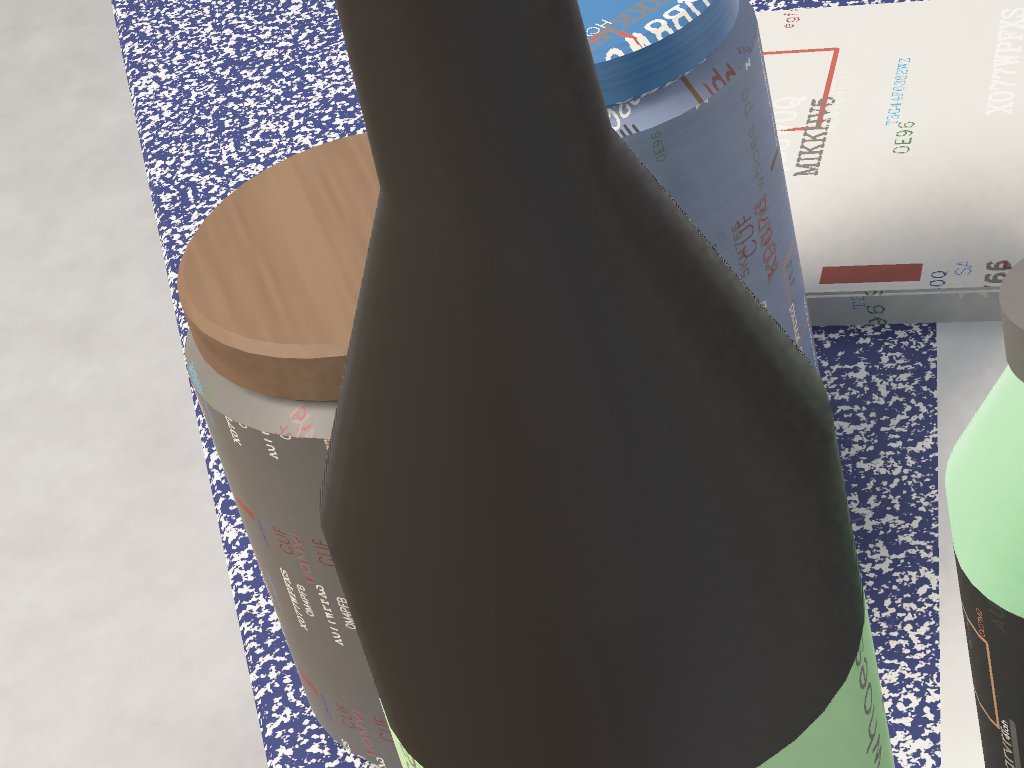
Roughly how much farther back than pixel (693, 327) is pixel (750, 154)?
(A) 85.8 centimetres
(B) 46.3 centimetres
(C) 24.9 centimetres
(C) 24.9 centimetres
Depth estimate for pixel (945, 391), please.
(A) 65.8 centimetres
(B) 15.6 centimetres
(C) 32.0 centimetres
(A) 65.8 centimetres
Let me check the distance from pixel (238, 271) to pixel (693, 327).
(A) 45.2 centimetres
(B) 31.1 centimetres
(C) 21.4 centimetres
(C) 21.4 centimetres
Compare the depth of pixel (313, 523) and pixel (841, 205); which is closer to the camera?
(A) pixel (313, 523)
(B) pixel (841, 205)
(A) pixel (313, 523)
